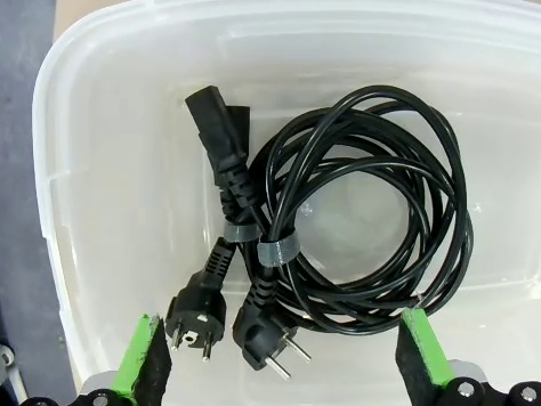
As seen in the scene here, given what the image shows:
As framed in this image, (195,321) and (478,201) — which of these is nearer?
(195,321)

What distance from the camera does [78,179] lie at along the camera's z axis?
0.558ft

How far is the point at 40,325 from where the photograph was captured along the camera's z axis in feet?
4.271

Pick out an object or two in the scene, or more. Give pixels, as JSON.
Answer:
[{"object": "coiled cable", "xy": [265, 251]}, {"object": "clear tub", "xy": [102, 71]}]

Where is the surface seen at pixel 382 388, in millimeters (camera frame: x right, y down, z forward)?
(66, 109, 222)

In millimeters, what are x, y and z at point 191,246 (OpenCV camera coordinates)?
(-50, 28, 259)

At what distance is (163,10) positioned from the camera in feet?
0.441

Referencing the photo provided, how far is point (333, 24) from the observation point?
0.155 metres

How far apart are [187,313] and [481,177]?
204 mm

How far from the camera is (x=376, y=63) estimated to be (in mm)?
217

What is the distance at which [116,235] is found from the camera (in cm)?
20.8

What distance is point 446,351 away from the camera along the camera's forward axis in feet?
0.795

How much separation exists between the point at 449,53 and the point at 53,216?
20.9 centimetres

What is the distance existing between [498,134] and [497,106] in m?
0.018

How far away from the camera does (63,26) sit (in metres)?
0.241

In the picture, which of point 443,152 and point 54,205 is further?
point 443,152

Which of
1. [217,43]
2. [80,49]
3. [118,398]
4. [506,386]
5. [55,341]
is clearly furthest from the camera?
[55,341]

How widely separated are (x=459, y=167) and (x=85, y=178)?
18.4 centimetres
